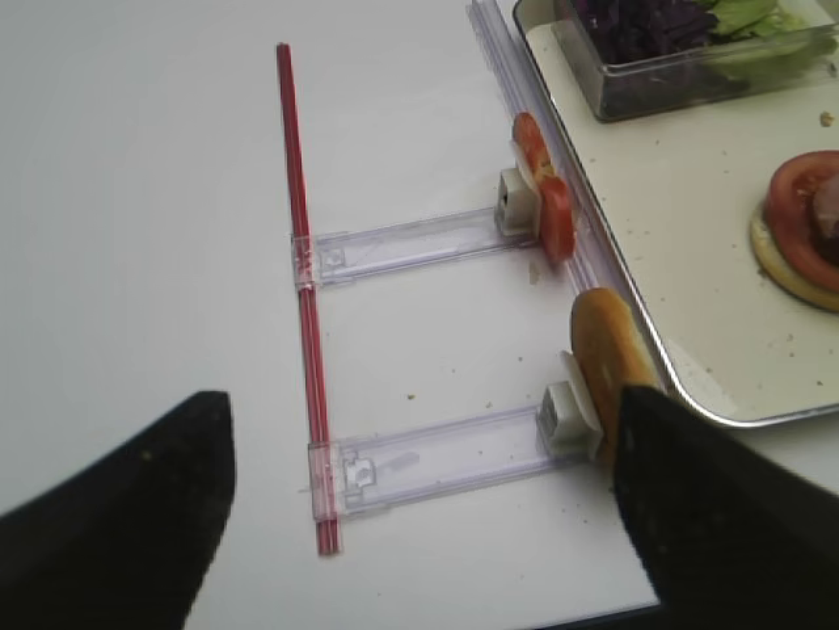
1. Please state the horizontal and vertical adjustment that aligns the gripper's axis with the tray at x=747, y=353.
Right: 7.0 inches and down: 3.6 inches.
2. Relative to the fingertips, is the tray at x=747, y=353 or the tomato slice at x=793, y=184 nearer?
The tray.
